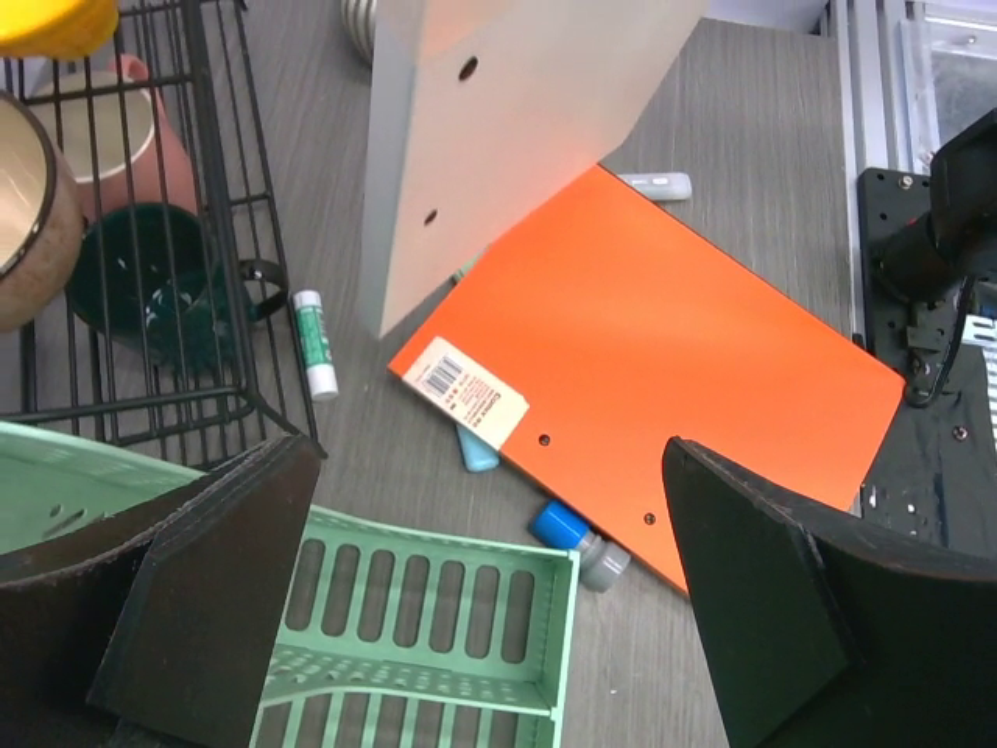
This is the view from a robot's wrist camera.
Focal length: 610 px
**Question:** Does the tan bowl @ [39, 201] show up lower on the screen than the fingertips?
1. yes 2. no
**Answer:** 2. no

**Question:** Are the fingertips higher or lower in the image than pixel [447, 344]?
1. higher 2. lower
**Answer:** 2. lower

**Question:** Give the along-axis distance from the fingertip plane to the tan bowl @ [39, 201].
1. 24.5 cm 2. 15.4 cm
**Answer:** 2. 15.4 cm

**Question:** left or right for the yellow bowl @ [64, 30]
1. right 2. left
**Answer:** 2. left

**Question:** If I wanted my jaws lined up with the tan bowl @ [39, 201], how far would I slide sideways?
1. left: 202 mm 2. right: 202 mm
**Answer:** 1. left: 202 mm

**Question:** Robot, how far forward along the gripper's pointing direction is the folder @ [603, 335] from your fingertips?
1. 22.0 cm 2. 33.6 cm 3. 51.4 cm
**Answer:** 1. 22.0 cm

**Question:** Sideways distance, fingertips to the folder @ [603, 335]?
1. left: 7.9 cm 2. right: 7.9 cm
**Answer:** 2. right: 7.9 cm

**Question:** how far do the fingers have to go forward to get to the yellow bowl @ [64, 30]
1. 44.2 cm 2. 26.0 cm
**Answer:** 2. 26.0 cm

